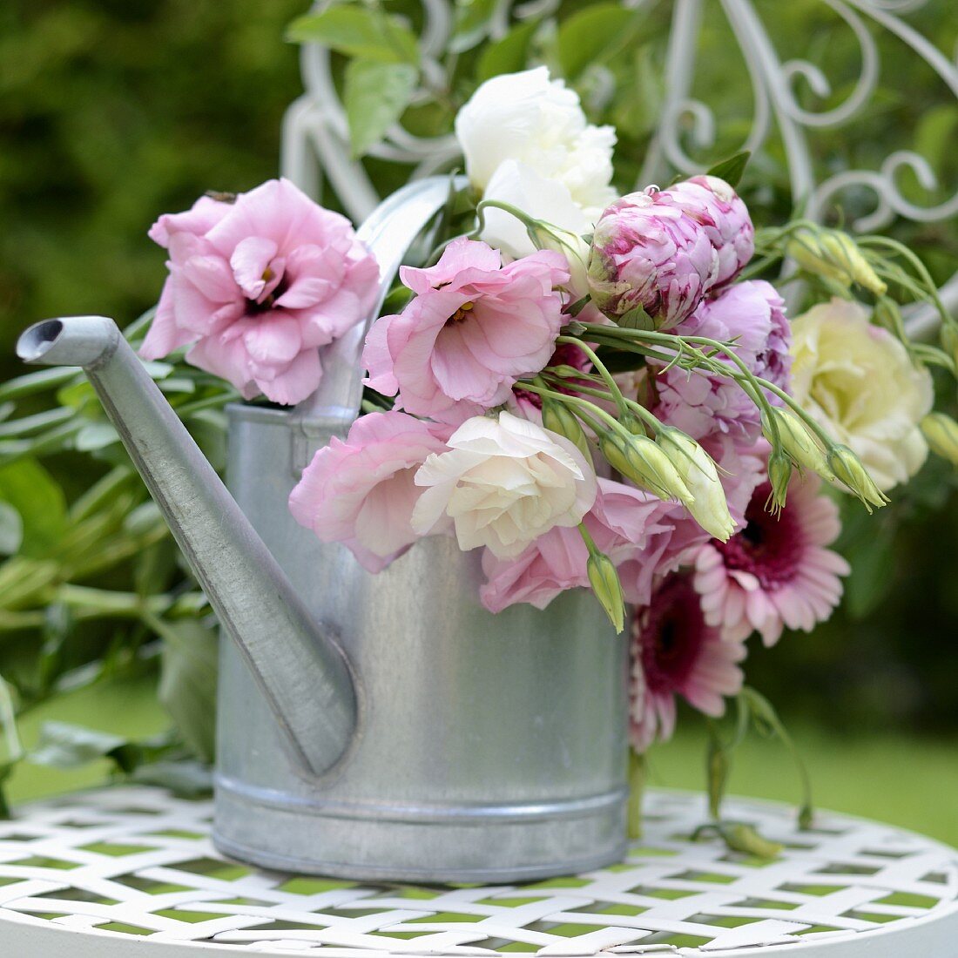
**Estimate how far from the lens the pink lisianthus flower near <260, 289> is.
Options: 64.1 centimetres | 243.9 centimetres | 125.1 centimetres | 32.9 centimetres**
64.1 centimetres

**Estimate how far from the lens the white lisianthus flower near <862, 389> is.
Options: 126.4 centimetres | 39.2 centimetres | 70.4 centimetres**
70.4 centimetres

**depth from camera for pixel <522, 782>
Options: 117.9 centimetres | 64.9 centimetres**
64.9 centimetres

**How far is pixel <218, 331> away from the pink gerbera daisy near <678, 662>?
Options: 10.5 centimetres | 22.0 centimetres | 2.4 centimetres | 5.0 centimetres**
22.0 centimetres

